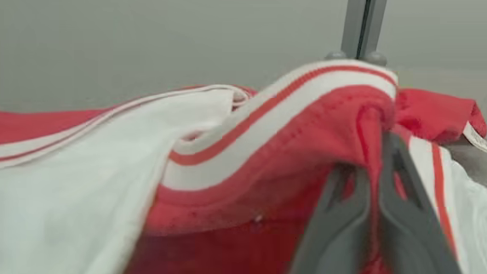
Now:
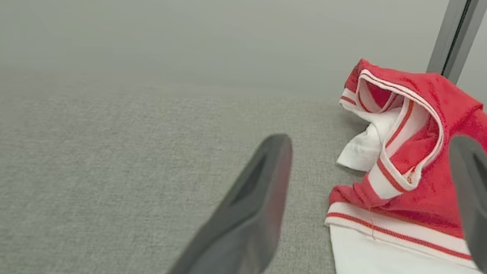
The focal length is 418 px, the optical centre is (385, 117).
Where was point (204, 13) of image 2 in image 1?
out of view
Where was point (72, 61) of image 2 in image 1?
out of view
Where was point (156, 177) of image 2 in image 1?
out of view
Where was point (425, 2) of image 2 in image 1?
out of view
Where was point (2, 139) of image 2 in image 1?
out of view
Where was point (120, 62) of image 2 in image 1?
out of view
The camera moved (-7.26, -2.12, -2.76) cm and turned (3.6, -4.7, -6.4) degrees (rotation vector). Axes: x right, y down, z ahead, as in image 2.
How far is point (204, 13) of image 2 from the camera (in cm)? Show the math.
Same point in image 1: out of view, so can't triangulate
Estimated depth ≈ 62.6 cm
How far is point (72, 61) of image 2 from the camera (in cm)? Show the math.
Same point in image 1: out of view, so can't triangulate
Estimated depth ≈ 63.6 cm
